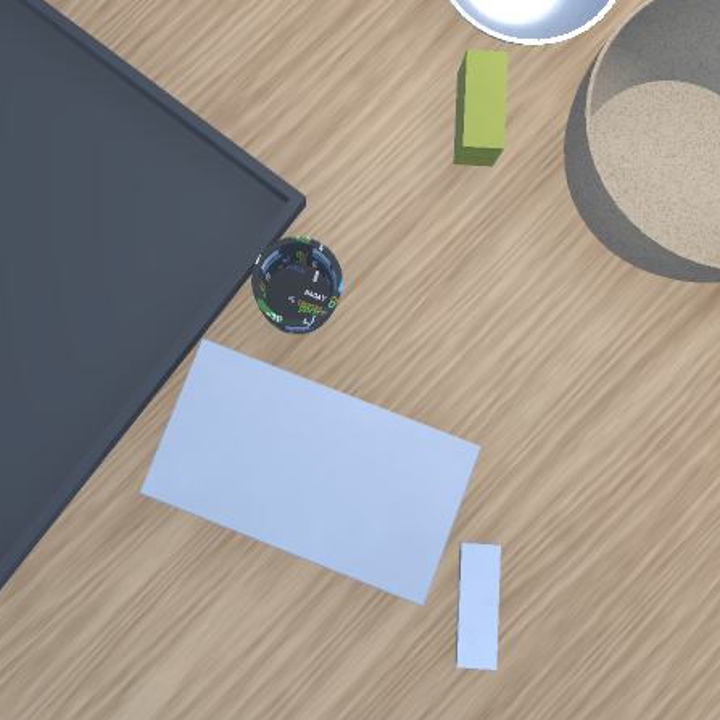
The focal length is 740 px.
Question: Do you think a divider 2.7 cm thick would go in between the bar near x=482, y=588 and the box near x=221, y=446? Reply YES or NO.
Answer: NO.

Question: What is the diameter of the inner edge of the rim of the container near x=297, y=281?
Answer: 4.6 cm.

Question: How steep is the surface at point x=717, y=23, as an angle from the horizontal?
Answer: 79 degrees.

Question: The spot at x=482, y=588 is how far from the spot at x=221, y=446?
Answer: 18.2 cm.

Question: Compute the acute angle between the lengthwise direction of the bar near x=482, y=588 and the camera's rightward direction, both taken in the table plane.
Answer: 87 degrees.

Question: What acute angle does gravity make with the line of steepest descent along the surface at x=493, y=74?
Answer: 90 degrees.

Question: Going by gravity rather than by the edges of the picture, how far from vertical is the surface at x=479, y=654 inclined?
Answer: 90 degrees.

